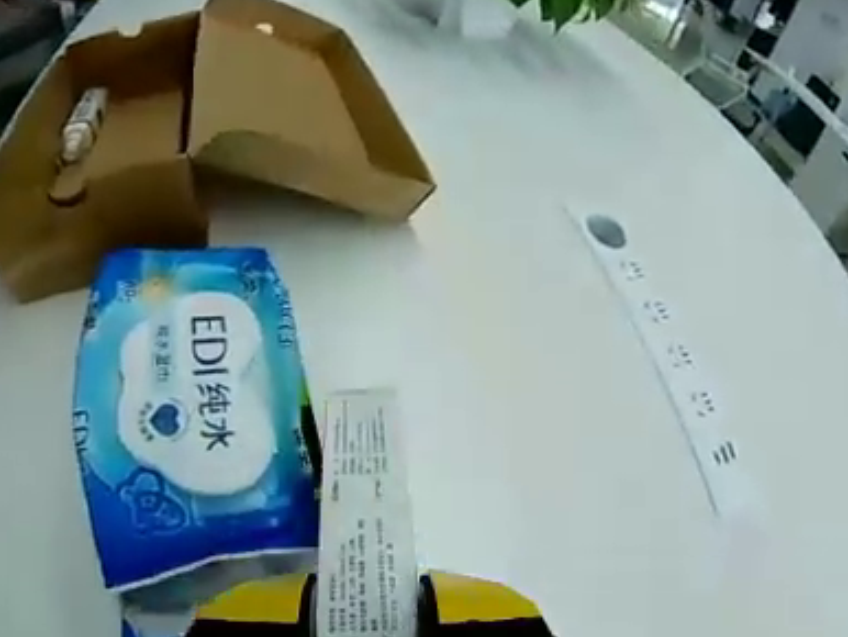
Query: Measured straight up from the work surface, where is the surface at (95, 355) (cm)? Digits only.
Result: 4.7
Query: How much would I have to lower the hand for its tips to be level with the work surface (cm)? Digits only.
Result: 10.1
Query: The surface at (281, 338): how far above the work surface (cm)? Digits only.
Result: 3.8
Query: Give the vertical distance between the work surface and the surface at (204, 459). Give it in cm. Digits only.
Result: 4.4
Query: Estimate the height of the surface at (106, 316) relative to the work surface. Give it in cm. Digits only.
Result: 4.7
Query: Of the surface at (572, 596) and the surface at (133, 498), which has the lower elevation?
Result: surface at (572, 596)
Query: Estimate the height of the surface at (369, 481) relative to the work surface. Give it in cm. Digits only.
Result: 10.1
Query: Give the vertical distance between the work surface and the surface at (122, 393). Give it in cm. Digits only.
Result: 4.8
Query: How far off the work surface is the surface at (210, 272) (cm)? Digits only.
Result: 4.1
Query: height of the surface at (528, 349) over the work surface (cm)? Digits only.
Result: 0.0
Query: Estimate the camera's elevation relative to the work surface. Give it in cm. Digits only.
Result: 23.8
